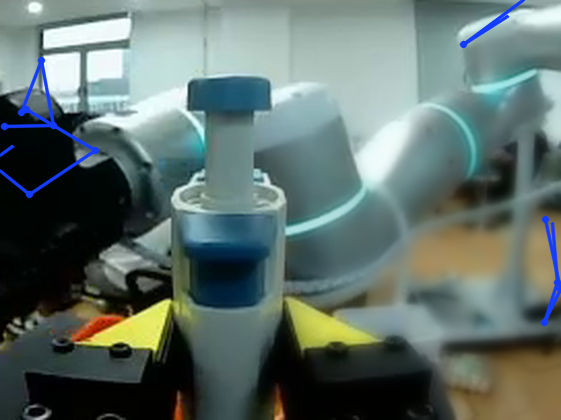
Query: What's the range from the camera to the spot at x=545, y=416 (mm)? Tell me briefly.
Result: Somewhere near 1401 millimeters.
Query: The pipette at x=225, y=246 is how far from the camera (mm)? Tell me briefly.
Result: Roughly 90 millimeters.
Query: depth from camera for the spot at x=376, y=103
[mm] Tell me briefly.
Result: Roughly 5136 millimeters.
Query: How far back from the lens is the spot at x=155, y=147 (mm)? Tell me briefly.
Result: It's 306 millimeters away.
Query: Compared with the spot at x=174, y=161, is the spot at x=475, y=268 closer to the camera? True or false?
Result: False
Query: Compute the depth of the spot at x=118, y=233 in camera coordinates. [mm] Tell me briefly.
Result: That's 284 millimeters.
